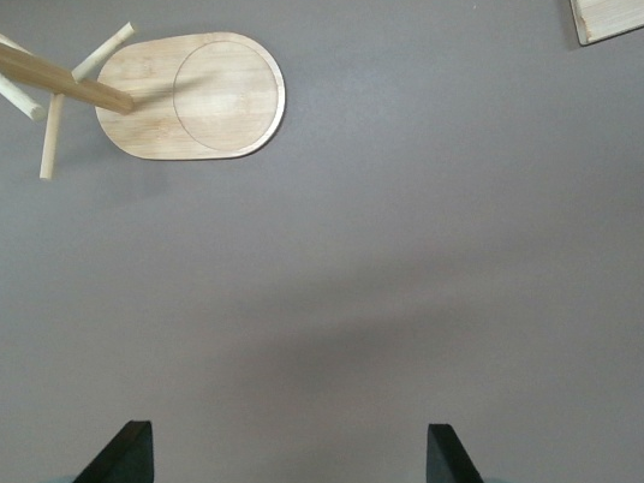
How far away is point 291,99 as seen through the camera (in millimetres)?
533

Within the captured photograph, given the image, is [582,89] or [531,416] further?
[531,416]

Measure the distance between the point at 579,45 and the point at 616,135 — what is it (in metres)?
0.11

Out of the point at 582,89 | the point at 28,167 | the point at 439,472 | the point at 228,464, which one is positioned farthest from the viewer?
the point at 228,464

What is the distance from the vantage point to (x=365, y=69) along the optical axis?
1.724 ft

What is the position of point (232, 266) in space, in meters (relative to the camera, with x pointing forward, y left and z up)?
(0.561, 0.108, -0.030)

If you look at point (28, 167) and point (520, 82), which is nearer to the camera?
point (520, 82)

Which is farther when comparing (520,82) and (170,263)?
(170,263)

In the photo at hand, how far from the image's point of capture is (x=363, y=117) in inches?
20.97

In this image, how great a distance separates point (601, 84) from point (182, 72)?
46.7 centimetres

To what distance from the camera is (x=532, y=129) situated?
52.6cm

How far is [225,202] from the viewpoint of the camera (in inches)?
21.72

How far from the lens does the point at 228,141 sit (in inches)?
21.07

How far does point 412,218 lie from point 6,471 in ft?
2.07

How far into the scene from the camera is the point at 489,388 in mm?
569

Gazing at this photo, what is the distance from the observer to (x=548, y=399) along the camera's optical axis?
0.57m

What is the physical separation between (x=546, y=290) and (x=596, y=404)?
16.2 cm

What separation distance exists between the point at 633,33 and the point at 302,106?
369 mm

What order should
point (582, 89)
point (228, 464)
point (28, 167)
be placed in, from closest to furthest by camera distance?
point (582, 89) < point (28, 167) < point (228, 464)

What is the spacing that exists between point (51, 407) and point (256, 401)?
0.890 ft

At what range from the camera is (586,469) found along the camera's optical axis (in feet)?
1.89

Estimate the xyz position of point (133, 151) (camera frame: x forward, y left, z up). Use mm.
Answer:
(541, 218, 104)

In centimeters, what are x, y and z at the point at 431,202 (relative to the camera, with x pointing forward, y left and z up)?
(54.2, -12.7, 4.5)
